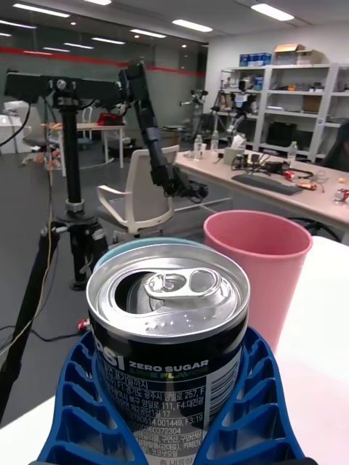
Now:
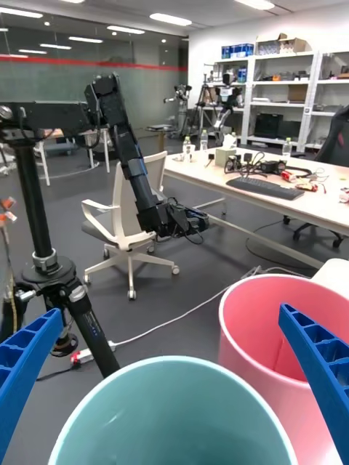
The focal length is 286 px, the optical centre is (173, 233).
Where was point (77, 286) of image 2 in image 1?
[98, 229]
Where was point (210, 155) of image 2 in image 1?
[219, 154]
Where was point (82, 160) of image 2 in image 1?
[97, 155]
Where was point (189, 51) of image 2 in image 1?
[208, 57]
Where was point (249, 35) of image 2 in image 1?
[267, 44]
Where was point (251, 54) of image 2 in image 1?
[269, 63]
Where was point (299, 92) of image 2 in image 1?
[313, 103]
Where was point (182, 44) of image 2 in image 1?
[201, 50]
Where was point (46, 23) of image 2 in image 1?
[73, 23]
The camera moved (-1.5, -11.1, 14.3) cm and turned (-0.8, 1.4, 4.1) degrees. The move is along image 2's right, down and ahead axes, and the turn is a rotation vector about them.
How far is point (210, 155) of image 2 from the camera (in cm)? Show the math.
In image 1: (219, 154)
Lens distortion: small
Corrected for the turn = (219, 154) rotated by (0.8, -1.4, -4.1) degrees = (206, 147)
Disparity in y = 147 - 155 = -8 px, too small to triangulate
Depth: about 244.8 cm
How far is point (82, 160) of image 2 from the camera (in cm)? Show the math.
In image 1: (97, 155)
Lens distortion: small
Corrected for the turn = (97, 155) rotated by (0.8, -1.4, -4.1) degrees = (84, 156)
Disparity in y = 156 - 160 = -4 px, too small to triangulate
Depth: about 554.5 cm
